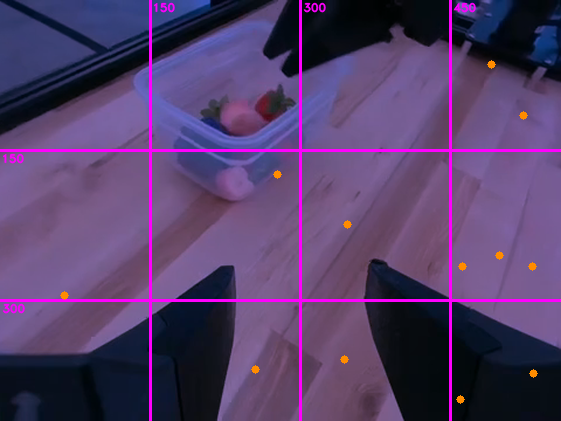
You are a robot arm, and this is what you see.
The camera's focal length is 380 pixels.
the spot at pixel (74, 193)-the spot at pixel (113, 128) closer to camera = spot at pixel (74, 193)
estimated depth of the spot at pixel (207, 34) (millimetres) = 526
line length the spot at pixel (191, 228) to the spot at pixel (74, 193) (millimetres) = 106
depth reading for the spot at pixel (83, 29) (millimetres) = 2227
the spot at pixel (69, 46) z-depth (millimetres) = 2088
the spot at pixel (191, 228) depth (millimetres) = 305
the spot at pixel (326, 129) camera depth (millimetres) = 416
